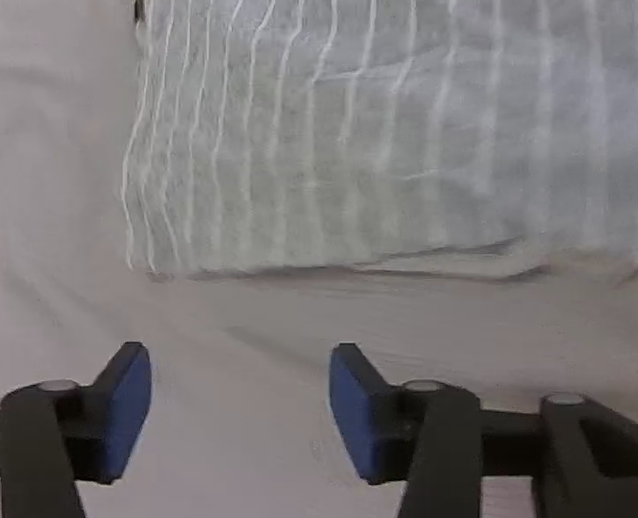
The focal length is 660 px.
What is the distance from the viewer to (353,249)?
252 millimetres

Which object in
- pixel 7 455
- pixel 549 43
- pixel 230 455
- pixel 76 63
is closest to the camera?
pixel 7 455

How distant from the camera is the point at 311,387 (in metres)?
0.261

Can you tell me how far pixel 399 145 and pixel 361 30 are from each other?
5.5 cm

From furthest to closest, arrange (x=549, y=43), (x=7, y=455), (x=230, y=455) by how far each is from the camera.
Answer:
(x=230, y=455) > (x=549, y=43) > (x=7, y=455)

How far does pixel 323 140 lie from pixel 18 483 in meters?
0.212

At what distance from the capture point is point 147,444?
304 mm

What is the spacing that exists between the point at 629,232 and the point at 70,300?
28.3cm

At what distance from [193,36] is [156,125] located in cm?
5.0

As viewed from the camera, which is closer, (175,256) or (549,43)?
(549,43)

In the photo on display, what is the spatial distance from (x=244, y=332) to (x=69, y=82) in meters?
0.212

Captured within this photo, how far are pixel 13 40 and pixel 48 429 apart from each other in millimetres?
426

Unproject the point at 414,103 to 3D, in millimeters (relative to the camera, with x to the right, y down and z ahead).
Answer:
(37, -59, 245)

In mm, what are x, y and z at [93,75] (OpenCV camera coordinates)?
(-134, -109, 367)

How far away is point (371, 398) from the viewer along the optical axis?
10.8 cm

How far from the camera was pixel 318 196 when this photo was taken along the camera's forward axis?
264mm

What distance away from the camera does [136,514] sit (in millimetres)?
303

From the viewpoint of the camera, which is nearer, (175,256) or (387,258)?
(387,258)

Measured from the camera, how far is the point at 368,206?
0.251 metres

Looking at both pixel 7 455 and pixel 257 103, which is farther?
pixel 257 103

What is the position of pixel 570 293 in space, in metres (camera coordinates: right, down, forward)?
(0.083, 0.012, 0.207)

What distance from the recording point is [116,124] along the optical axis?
13.65 inches

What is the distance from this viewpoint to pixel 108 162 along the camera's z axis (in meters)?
0.346
